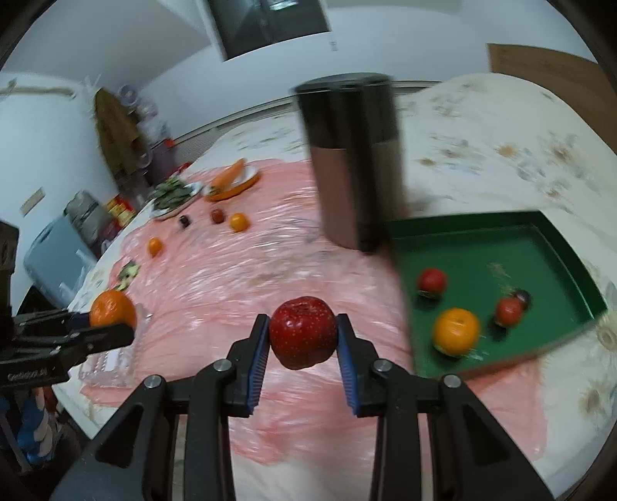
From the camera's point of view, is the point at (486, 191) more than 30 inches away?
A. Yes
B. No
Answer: B
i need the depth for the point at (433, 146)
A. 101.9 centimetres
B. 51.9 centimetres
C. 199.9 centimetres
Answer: B
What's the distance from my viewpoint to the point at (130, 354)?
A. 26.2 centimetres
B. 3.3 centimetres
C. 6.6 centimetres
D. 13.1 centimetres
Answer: A
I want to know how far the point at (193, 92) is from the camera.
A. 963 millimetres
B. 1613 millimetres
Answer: B
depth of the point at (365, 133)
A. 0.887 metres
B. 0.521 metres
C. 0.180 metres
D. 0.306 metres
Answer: C
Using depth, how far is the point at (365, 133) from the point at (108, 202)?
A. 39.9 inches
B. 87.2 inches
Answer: B
